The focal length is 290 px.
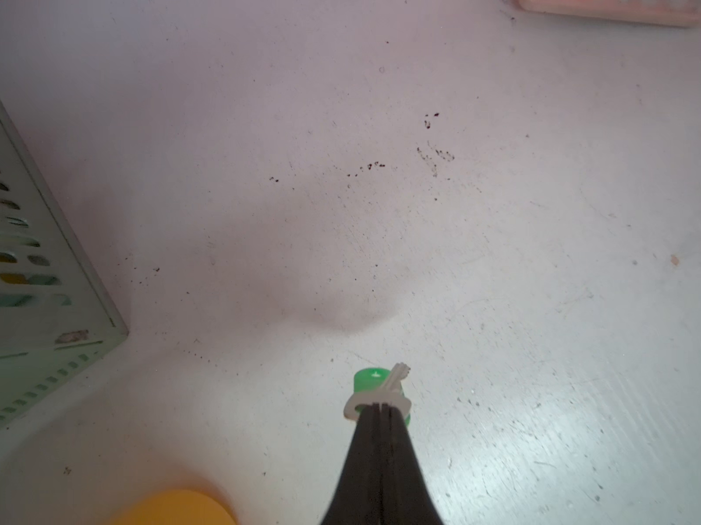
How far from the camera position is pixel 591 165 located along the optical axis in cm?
17.9

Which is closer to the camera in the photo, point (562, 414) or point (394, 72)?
point (562, 414)

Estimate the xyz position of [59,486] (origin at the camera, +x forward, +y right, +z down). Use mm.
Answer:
(185, -165, 120)

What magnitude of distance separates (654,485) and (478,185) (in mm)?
195

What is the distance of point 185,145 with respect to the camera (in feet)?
0.665

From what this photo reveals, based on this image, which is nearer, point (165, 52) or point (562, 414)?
point (562, 414)

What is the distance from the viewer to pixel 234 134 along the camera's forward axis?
0.659 feet

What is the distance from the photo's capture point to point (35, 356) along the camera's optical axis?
0.145 metres

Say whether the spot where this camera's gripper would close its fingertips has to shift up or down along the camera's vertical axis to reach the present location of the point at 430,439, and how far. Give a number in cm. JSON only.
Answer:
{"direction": "down", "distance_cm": 4.9}

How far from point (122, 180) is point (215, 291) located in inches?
3.66

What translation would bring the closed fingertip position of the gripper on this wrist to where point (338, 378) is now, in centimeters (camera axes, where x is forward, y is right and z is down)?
(8.3, -1.6, 1.6)

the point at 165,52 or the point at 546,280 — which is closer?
the point at 546,280

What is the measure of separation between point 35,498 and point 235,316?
0.473ft

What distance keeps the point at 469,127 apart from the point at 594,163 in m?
0.085

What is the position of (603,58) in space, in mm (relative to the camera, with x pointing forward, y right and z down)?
(185, 175, -132)

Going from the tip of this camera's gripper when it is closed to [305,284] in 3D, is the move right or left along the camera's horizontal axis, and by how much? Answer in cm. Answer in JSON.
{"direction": "left", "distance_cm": 3.6}

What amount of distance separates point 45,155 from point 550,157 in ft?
1.078

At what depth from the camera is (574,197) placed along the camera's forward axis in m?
0.177

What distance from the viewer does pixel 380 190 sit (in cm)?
18.9

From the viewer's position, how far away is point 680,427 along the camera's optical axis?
0.521 feet

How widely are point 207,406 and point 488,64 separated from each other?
27.3cm

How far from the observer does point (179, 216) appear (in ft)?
0.647

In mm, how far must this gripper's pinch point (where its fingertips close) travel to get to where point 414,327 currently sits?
89

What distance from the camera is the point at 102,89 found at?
8.33 inches

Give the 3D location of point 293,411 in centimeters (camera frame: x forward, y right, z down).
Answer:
(17.9, -3.3, 8.2)
